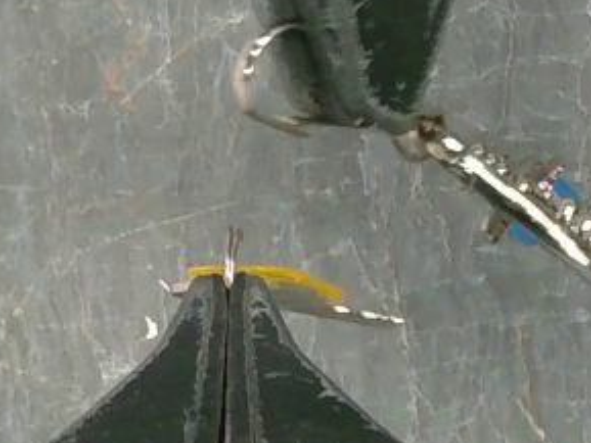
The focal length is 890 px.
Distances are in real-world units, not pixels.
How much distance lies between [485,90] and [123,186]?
0.628 ft

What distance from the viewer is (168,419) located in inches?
3.39

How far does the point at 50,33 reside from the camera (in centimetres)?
49.7

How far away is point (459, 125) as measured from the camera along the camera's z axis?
15.06 inches

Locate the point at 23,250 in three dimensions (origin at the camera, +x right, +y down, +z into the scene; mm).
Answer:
(-152, 16, 484)

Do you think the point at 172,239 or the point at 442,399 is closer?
the point at 442,399

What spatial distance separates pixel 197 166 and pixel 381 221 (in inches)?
4.03

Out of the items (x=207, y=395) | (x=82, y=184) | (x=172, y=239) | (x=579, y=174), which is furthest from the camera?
(x=82, y=184)

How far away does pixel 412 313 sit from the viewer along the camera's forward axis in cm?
38.0

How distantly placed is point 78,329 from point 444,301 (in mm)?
196

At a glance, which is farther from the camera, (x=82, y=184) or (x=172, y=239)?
(x=82, y=184)

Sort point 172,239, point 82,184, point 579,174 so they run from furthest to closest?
1. point 82,184
2. point 172,239
3. point 579,174

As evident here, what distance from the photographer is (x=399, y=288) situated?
1.261 ft

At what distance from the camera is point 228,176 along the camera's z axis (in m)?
0.43

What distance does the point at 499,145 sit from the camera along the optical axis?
0.37 m

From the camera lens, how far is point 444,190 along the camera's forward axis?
0.38m

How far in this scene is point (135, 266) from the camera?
447mm

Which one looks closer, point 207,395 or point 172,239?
point 207,395

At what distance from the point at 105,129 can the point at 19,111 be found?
2.61 inches

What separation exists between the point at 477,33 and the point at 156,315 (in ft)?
0.67

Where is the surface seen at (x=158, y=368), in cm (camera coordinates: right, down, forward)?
(-1.6, 1.7, 10.1)

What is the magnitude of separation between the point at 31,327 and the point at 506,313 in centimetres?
25.4

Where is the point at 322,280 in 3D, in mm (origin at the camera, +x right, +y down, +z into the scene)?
(11, 26, 401)
